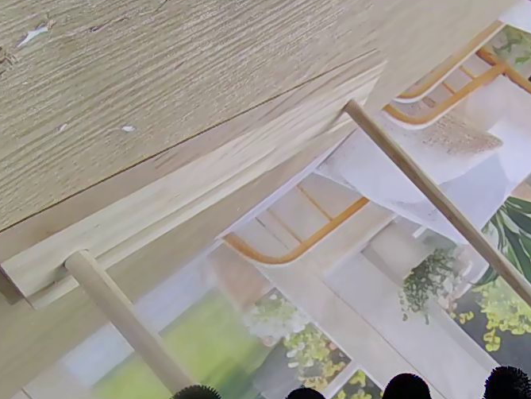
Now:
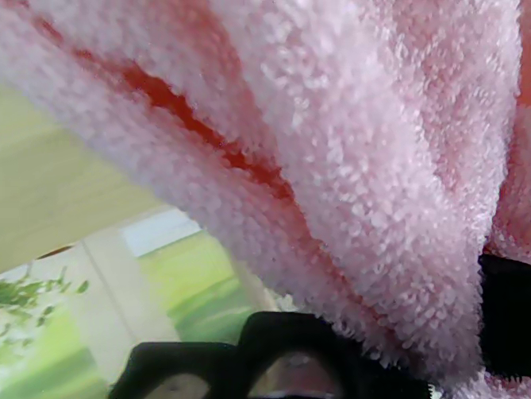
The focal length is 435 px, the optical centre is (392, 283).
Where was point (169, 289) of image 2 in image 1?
out of view
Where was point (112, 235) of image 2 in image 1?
[52, 372]
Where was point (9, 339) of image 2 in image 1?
out of view
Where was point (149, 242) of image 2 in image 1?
[99, 366]
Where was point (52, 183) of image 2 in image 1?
out of view
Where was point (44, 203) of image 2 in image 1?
out of view
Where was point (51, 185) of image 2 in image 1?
out of view
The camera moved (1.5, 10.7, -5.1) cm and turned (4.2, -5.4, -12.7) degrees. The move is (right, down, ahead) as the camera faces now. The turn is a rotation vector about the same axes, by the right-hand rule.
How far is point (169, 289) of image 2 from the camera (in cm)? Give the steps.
In image 1: out of view, so can't triangulate
Depth ≈ 51.8 cm
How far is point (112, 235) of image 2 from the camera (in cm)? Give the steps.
In image 1: (52, 372)
Lens distortion: small
With the camera's turn undone = (52, 372) rotated by (-4.2, 5.4, 12.7) degrees = (97, 329)
Disparity in y = 329 - 235 = 94 px
Pixels from centre = 329 - 283 = 46 px
Depth = (focal length * move down - pixels from centre * move ahead) / disparity = (435 * 10.7 - 46 * (-5.1)) / 94 = (4654.5 - (-234.6)) / 94 = 4889.1 / 94 = 52.0 cm
